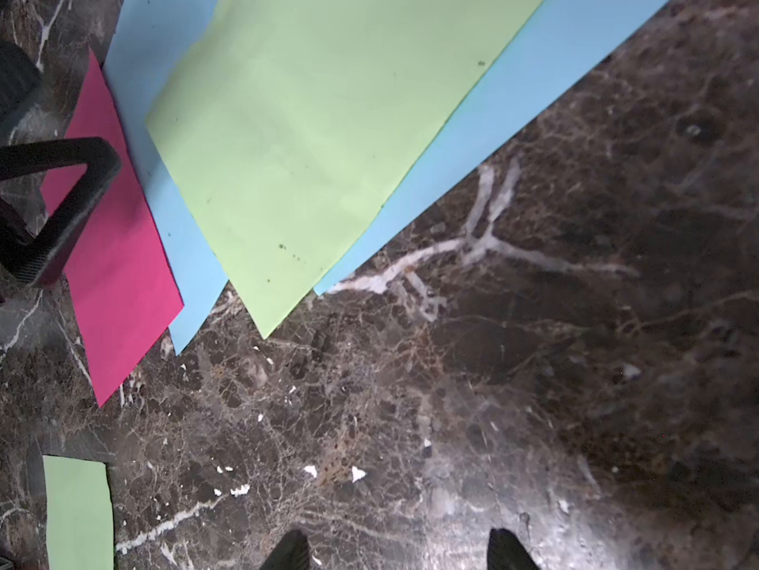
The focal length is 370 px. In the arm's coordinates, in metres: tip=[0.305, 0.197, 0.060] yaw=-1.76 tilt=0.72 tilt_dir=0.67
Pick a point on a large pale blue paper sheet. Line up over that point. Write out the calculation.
Large pale blue paper sheet: pixel (583, 21)
Spot straight below the gripper: (471, 476)
Error right in the picture ≈ 0.035 m
Error up in the picture ≈ 0.136 m
Picture right, in the arm's axes = (cos(yaw), sin(yaw)) = (cos(-1.76), sin(-1.76)) = (-0.188, -0.982)
Picture up, in the arm's axes = (-sin(yaw), cos(yaw)) = (0.982, -0.188)
Move = error right * picture right + error up * picture up = 0.035 * (-0.188, -0.982) + 0.136 * (0.982, -0.188) = (0.127, -0.060) m
Target = tip + move = (0.305, 0.197) + (0.127, -0.060) = (0.432, 0.137) m
Distance to move = sqrt(0.127^2 + (-0.060)^2) = 0.140 m
Lined up before the move (within 0.02 m)? 0.140 >= 0.02, so no
